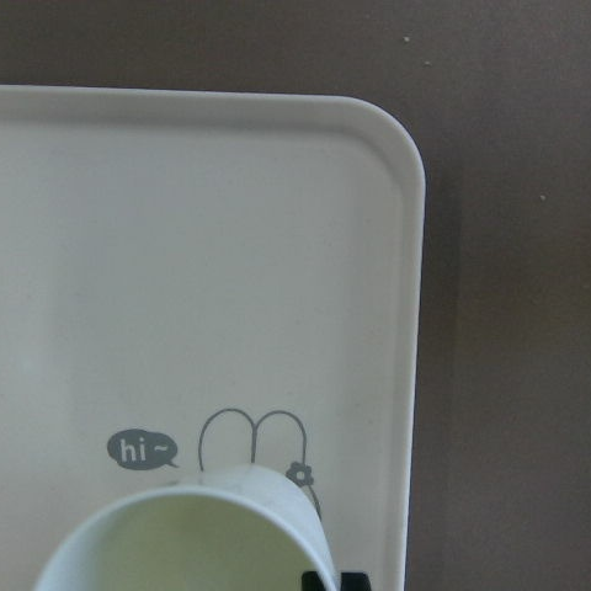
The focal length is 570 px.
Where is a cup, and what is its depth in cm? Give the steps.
Location: (195, 542)
Opposite edges: (78, 528), (321, 528)
Span in pixels = 321 − 78 = 243 px
Physical span ≈ 8.6 cm
Distance from the camera = focal length × physical span ÷ span in pixels = 570 × 8.6 ÷ 243 = 20.2 cm
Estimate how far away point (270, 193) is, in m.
0.227
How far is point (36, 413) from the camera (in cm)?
23.0
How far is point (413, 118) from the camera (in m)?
0.226
